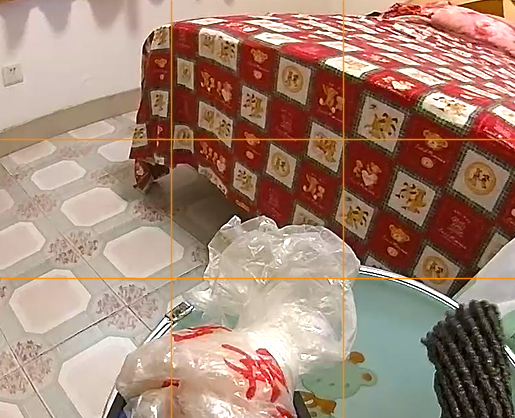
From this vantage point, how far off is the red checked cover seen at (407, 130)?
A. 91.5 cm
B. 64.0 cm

B.

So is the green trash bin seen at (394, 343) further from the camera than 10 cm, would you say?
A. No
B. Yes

B.

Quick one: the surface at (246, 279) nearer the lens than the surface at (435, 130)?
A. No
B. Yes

B.

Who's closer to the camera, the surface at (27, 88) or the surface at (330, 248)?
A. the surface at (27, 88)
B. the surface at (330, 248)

B.

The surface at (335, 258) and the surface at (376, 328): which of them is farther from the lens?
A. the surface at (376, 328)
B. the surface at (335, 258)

A.

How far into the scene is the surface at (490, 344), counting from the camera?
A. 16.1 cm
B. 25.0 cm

A.

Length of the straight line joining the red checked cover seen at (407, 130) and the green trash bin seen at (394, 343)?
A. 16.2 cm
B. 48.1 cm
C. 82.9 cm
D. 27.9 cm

B.

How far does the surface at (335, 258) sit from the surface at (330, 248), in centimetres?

0.4 cm.

